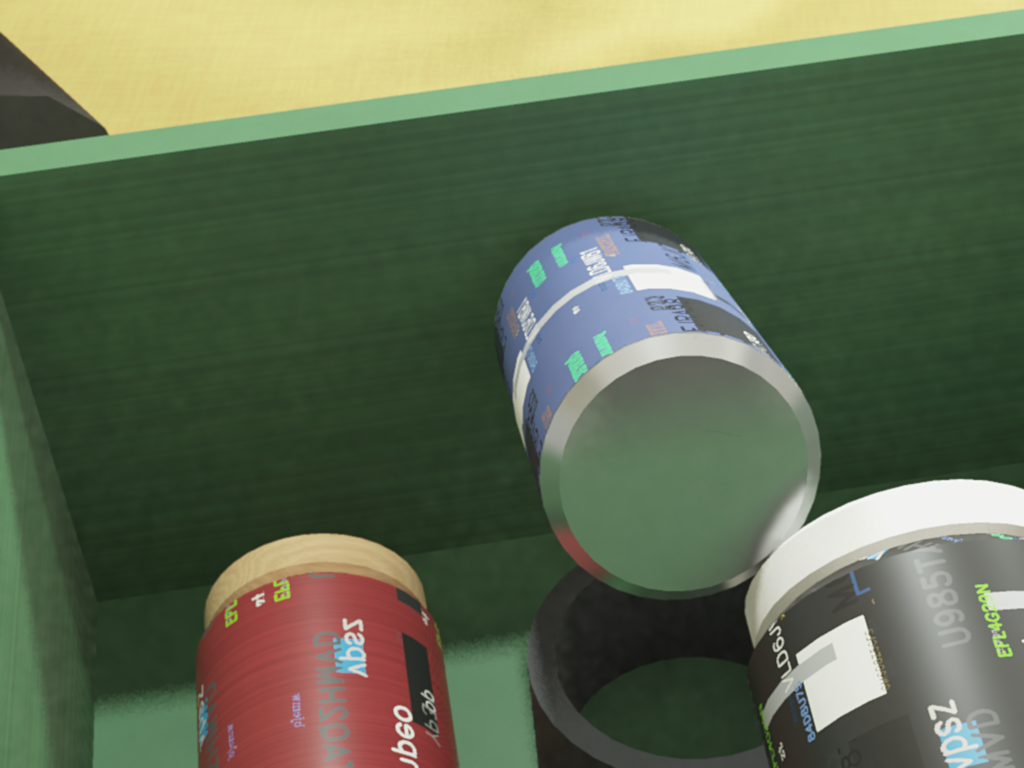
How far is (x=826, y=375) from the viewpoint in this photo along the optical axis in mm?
629

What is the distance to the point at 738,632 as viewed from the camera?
60.2 centimetres

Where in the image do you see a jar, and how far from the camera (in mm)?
(322,662), 531 mm

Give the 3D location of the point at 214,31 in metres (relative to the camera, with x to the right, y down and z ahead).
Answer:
(-0.135, -0.160, 0.915)

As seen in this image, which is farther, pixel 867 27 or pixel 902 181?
pixel 867 27

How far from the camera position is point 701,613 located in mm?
601

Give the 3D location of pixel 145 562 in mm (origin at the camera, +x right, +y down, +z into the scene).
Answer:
(-117, 57, 642)

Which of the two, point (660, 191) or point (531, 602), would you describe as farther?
point (531, 602)

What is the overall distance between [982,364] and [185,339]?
0.813ft

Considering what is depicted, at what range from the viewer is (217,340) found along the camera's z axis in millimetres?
587

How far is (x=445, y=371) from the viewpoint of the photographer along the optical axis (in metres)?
0.607

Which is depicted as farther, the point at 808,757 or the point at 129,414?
the point at 129,414

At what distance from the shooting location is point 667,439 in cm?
46.1

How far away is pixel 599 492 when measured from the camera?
463 millimetres

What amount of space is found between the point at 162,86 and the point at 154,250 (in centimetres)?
33.8

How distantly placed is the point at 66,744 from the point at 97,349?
113 mm

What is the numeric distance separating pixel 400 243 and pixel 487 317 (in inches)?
1.52

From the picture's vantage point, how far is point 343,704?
52.1cm
